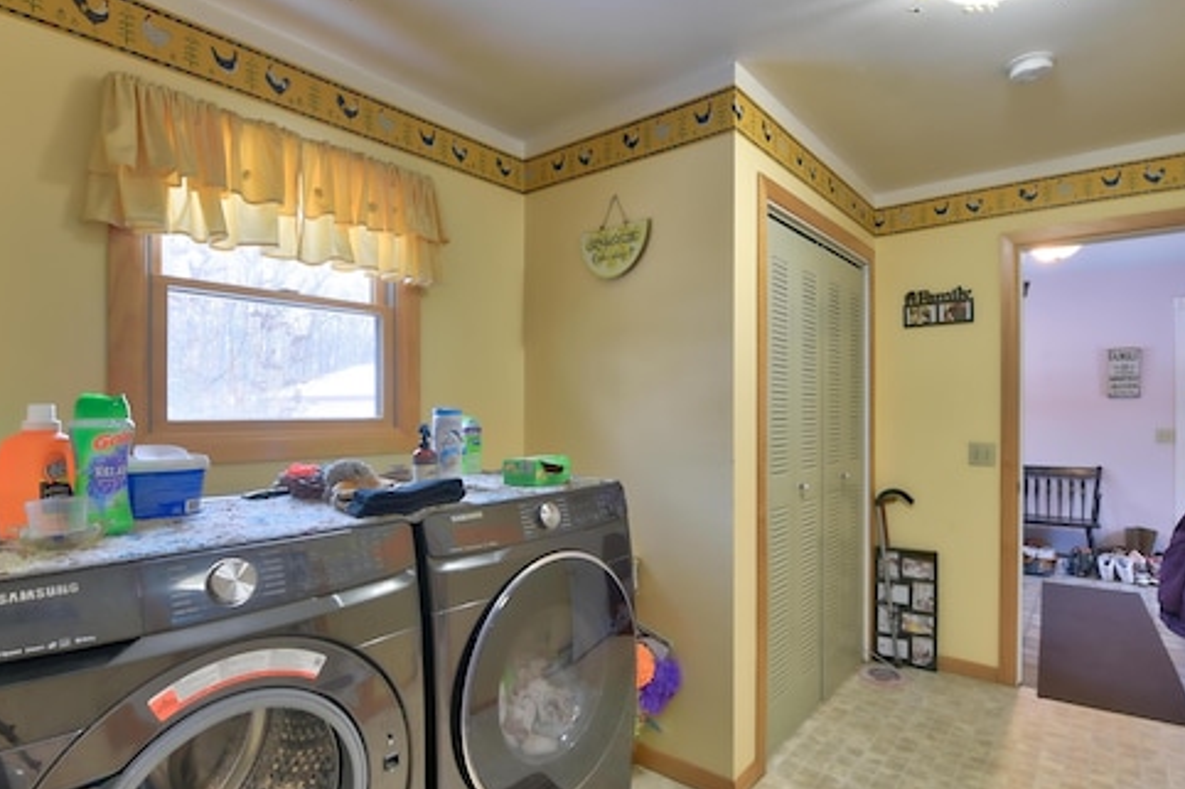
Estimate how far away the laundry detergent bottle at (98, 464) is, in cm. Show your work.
Endpoints: (102, 393), (102, 533)
Real size ~ 23.9 cm
Apparent size = 533 - 393 = 140 px
Focal length ~ 640 px
Depth = focal length * real size / apparent size = 640 * 23.9 / 140 = 109.3 cm
